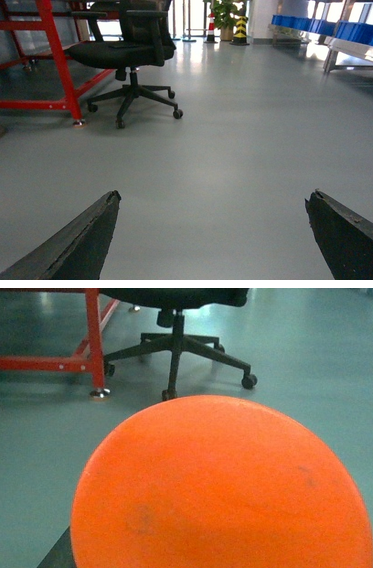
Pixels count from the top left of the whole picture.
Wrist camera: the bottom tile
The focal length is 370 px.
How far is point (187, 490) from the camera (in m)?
0.06
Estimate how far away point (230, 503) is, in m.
0.06
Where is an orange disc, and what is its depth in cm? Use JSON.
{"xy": [223, 520], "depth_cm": 6.1}
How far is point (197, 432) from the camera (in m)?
0.06
